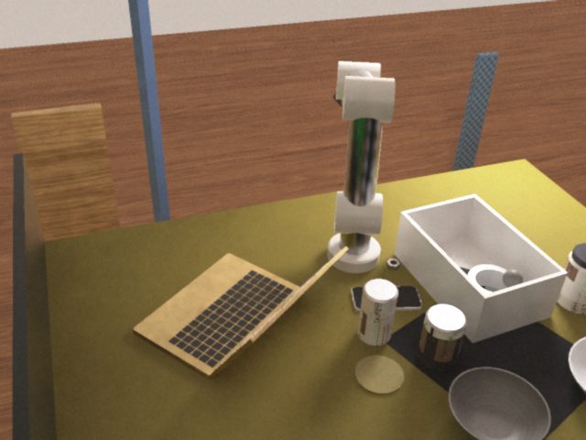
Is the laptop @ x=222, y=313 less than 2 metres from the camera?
Yes.
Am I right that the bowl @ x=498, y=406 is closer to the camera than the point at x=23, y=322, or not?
No.
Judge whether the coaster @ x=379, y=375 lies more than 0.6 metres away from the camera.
Yes.
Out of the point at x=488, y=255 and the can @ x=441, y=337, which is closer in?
The can @ x=441, y=337.
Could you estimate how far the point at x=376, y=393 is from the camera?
Approx. 1.15 metres.
